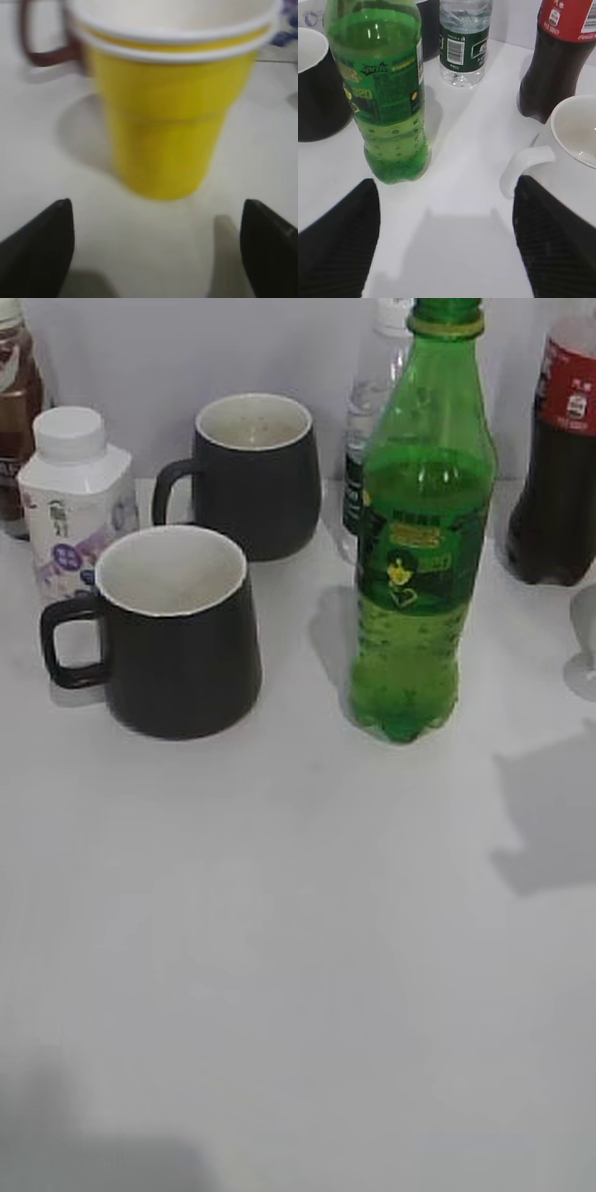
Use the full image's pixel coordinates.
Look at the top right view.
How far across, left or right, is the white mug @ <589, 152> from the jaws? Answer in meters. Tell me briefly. From here, 0.131m right.
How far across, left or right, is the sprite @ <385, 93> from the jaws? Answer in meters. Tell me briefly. From here, 0.039m left.
